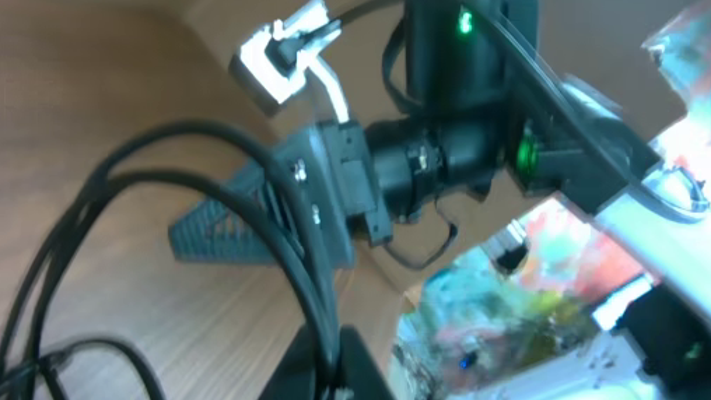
<question>Distance of the spot at (626, 234) from the lens? Answer in centimetres. A rough figure will do. Answer in a sentence.</question>
<answer>It's 30 cm away.</answer>
<question>Distance of the spot at (377, 143) from the lens? Answer in centimetres. A rough figure will do. Answer in a sentence.</question>
<answer>It's 26 cm away.</answer>
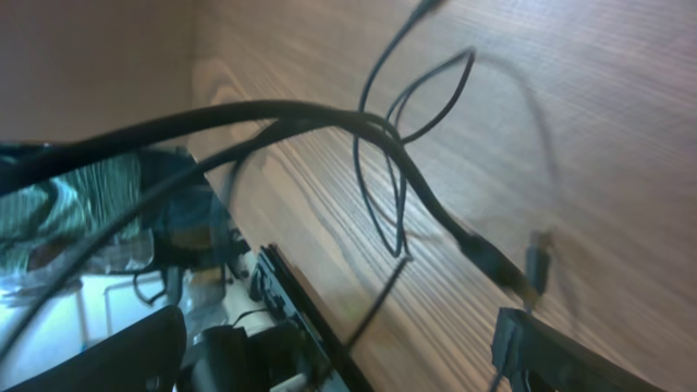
<question>Distance of the spot at (89, 125) from the lens? Answer in centimetres. A rough figure will do. Answer in a sentence.</question>
<answer>It's 65 cm away.</answer>
<question>Distance of the spot at (468, 58) from the lens? Answer in centimetres. A rough figure will do. Answer in a sentence.</question>
<answer>It's 25 cm away.</answer>
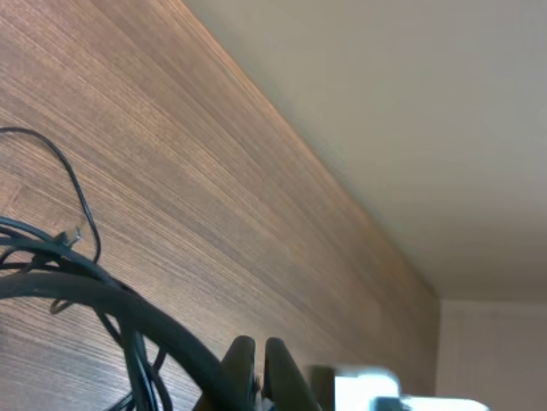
<question>Distance of the spot at (518, 309) from the lens? Answer in centimetres. A rough figure will do. Answer in a sentence.</question>
<answer>It's 95 cm away.</answer>
<question>Distance of the spot at (317, 340) from the lens? Answer in centimetres. A rough figure will do. Answer in a sentence.</question>
<answer>It's 62 cm away.</answer>
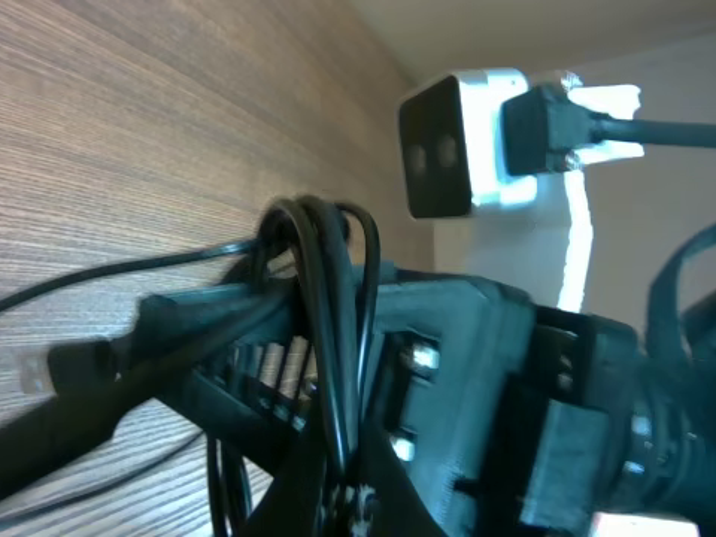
<question>Distance of the spot at (296, 33) from the lens? Answer in centimetres. A rough figure will do. Answer in a sentence.</question>
<answer>It's 56 cm away.</answer>
<question>Distance of the spot at (58, 482) from the lens? Answer in centimetres. A rough figure will do. Answer in a sentence.</question>
<answer>It's 29 cm away.</answer>
